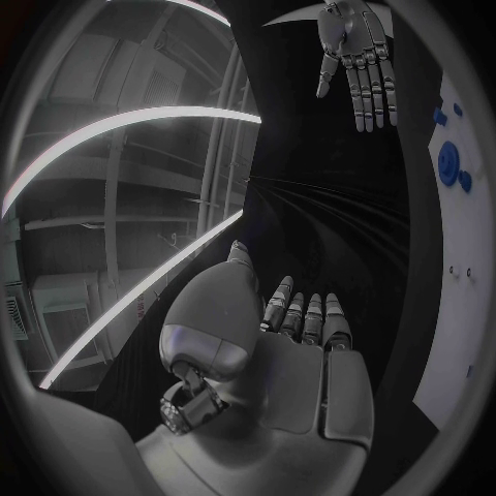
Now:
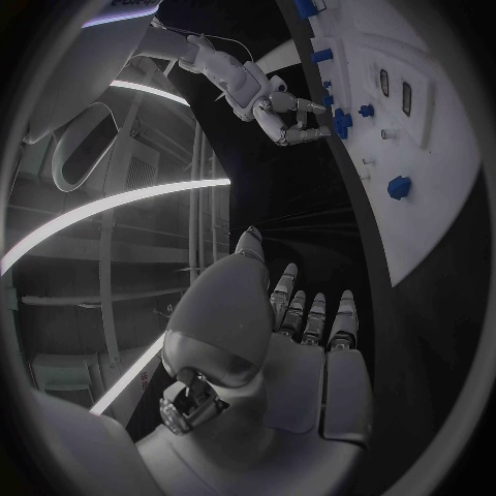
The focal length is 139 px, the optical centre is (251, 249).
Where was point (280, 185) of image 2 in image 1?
[318, 149]
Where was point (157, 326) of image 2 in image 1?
[160, 250]
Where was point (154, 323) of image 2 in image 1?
[156, 248]
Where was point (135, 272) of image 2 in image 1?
[143, 194]
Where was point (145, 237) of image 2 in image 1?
[157, 158]
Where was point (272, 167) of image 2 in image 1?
[313, 125]
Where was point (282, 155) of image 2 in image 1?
[328, 117]
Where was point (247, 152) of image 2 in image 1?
[288, 96]
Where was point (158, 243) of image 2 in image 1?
[171, 167]
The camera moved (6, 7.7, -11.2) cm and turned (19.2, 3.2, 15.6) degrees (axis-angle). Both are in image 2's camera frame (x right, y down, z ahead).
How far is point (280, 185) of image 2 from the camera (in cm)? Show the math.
Same point in image 1: (318, 149)
Lens distortion: too large to triangulate
Depth by eye ≈ 127.9 cm
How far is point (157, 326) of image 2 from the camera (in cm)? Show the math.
Same point in image 1: (160, 250)
Lens distortion: too large to triangulate
Depth by eye ≈ 210.1 cm
